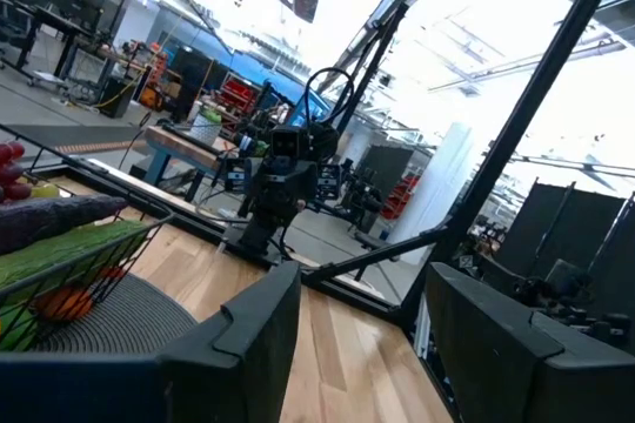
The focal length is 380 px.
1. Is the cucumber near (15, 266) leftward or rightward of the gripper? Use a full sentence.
To line up with the cucumber near (15, 266), the gripper must shift left.
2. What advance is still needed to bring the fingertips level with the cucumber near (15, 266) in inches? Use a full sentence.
The forward distance from the fingertips along the gripper's axis to the cucumber near (15, 266) is 5.9 in.
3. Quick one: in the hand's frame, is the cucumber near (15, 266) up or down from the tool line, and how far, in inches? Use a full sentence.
The up/down move of the end effector in its own frame that lines it up with the cucumber near (15, 266) is 2.9 in down.
